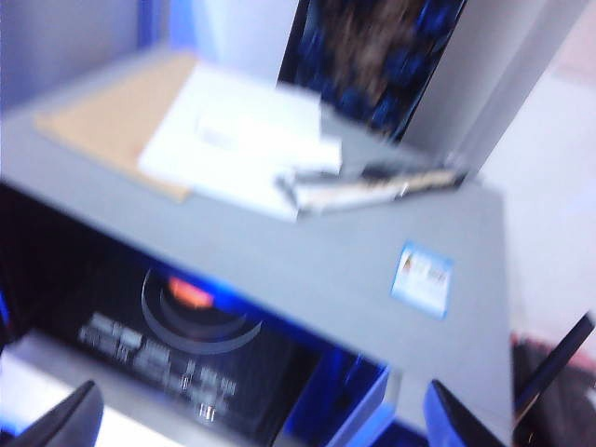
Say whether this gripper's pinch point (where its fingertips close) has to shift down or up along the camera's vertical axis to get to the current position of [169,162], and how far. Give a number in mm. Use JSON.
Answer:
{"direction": "up", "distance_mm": 88}

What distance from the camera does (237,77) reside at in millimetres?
507

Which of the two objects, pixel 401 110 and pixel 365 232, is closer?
pixel 365 232

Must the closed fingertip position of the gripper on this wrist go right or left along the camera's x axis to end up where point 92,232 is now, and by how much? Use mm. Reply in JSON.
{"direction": "left", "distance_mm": 143}

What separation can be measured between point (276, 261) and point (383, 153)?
221 millimetres

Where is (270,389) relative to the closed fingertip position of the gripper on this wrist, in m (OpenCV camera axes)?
(-0.028, 0.151, 0.381)

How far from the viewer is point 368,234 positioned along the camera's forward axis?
37.2 centimetres

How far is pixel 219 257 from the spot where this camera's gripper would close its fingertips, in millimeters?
219

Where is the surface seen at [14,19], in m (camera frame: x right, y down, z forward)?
(-0.351, -0.247, 0.511)

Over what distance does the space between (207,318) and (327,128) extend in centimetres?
27.1

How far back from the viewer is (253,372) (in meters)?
0.486

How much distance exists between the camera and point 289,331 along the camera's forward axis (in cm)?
30.1

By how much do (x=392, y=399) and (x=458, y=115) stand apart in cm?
59.5

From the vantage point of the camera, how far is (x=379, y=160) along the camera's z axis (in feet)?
1.520

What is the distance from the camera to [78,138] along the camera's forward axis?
357 millimetres

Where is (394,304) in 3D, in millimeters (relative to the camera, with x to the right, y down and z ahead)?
(69, 63, 321)

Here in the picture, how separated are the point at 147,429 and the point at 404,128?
0.510 m

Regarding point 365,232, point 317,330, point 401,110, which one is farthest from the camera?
point 401,110

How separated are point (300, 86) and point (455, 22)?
0.756 ft

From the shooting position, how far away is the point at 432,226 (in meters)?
0.406

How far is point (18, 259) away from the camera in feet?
1.326

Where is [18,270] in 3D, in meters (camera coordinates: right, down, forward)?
(-0.276, 0.047, 0.411)

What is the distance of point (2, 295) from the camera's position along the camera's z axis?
404 millimetres

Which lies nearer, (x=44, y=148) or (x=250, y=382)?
(x=44, y=148)

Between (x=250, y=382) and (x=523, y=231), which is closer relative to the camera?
(x=250, y=382)

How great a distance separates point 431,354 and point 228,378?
0.260 meters

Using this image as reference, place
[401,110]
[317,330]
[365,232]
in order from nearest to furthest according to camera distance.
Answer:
[317,330], [365,232], [401,110]
